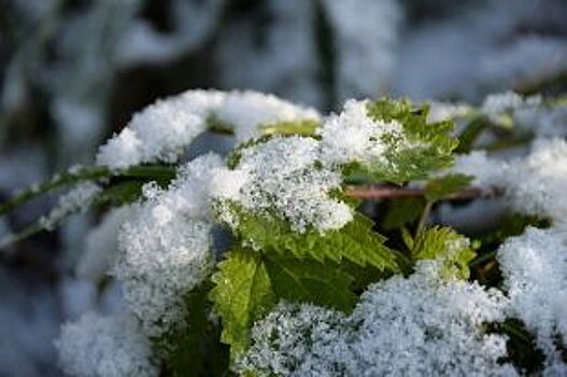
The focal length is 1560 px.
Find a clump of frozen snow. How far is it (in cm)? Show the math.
Position in the image: (192, 121)
Opposite edges: (99, 151), (314, 110)
Apparent size = √((314 - 99)² + (151 - 110)²) = 219 px
True size ≈ 6.4 cm
Depth = focal length · true size / apparent size = 1560 · 6.4 / 219 = 45.6 cm
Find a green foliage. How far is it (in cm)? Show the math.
Position in the image: (317, 242)
Opposite edges: (238, 227), (401, 257)
Apparent size = √((401 - 238)² + (257 - 227)²) = 166 px
True size ≈ 4.1 cm
Depth = focal length · true size / apparent size = 1560 · 4.1 / 166 = 38.5 cm
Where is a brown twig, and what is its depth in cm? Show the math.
Position in the image: (413, 193)
Opposite edges: (346, 192), (499, 194)
Apparent size = √((499 - 346)² + (194 - 192)²) = 153 px
True size ≈ 4.3 cm
Depth = focal length · true size / apparent size = 1560 · 4.3 / 153 = 43.8 cm
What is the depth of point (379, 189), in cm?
44.1
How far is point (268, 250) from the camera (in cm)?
38.6
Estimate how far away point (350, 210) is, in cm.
38.8
